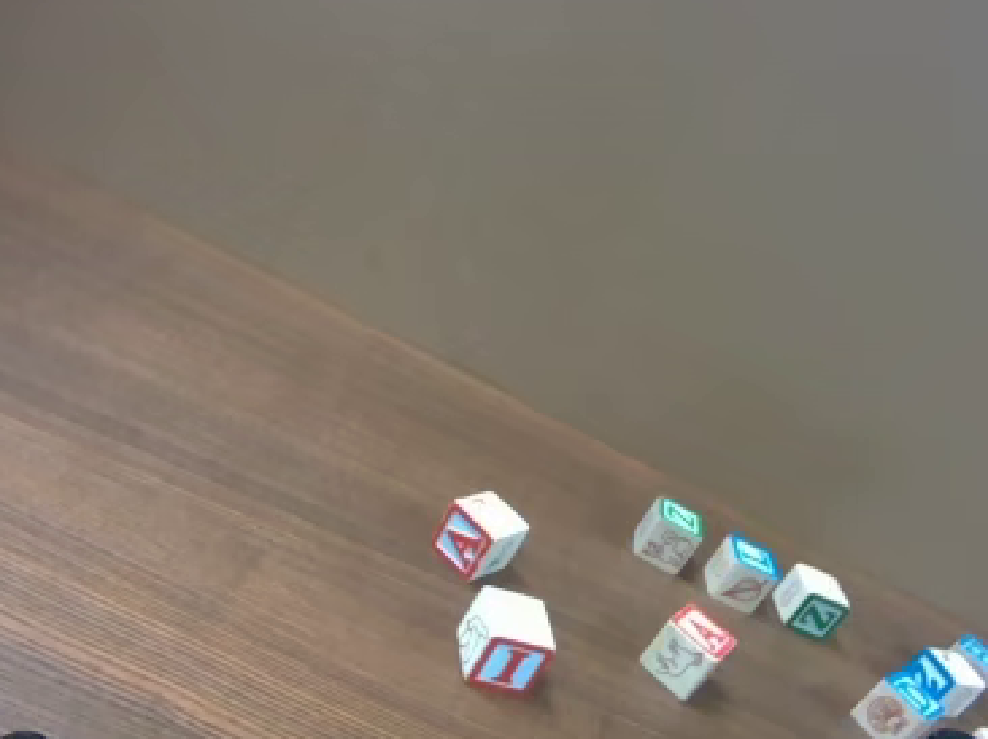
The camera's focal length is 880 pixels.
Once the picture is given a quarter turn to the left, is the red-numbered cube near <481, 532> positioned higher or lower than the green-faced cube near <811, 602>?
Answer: Lower.
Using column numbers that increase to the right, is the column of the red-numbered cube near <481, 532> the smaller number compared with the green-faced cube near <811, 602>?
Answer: Yes.
